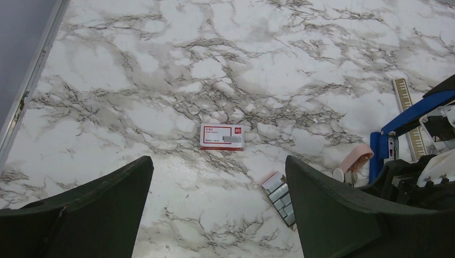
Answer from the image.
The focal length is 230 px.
Query: Do you know how far the fingertips are from the red-and-white box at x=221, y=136?
A: 0.39 m
B: 0.21 m
Result: B
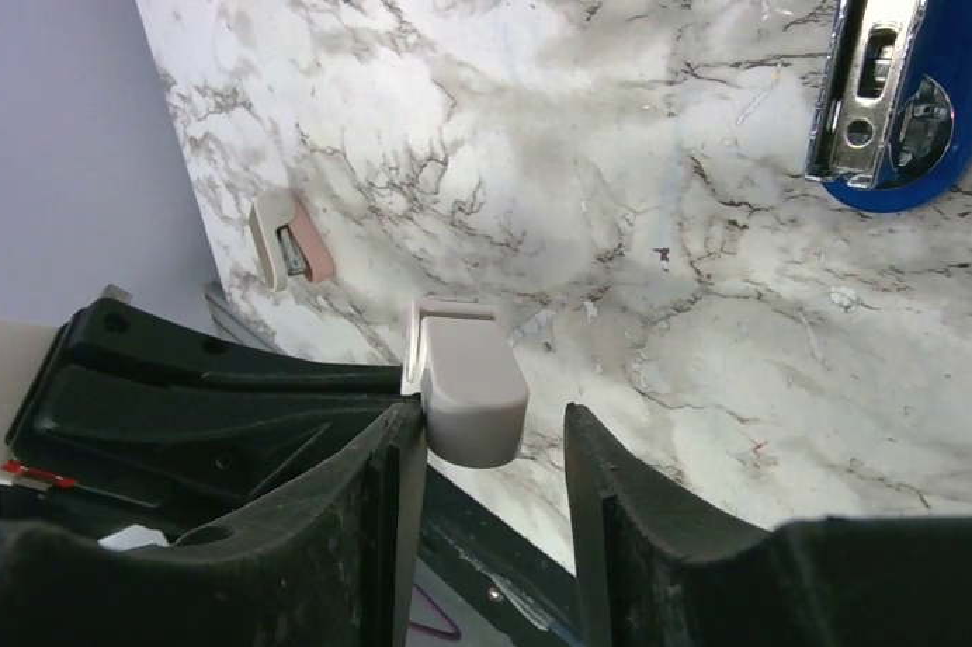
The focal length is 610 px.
Query: Do you know how far the fingertips are from the blue stapler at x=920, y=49?
A: 0.12 m
B: 0.08 m
Result: A
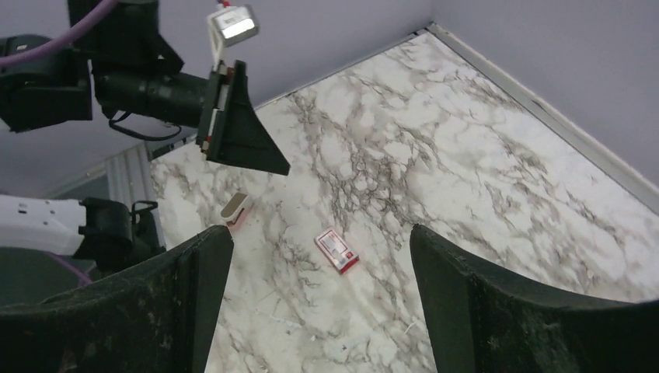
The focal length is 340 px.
Query: Do you know how far the fingertips are from the red-and-white box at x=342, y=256?
A: 1.52 m
B: 0.19 m
C: 0.38 m
D: 0.76 m
Result: C
